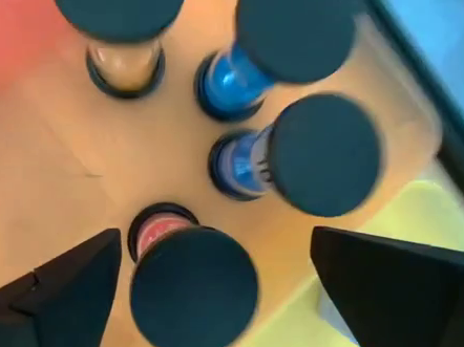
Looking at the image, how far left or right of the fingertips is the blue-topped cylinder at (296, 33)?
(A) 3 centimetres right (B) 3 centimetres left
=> A
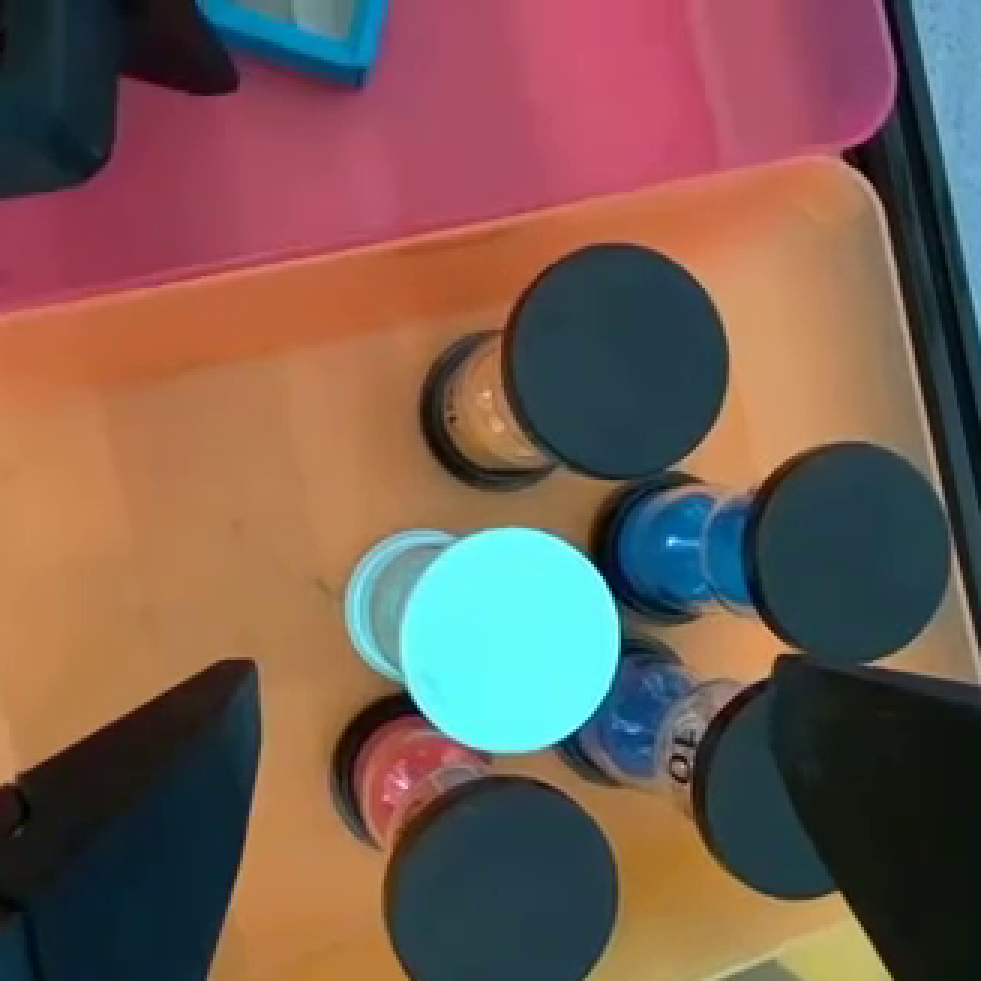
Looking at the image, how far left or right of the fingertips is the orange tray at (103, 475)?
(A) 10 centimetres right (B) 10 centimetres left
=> B
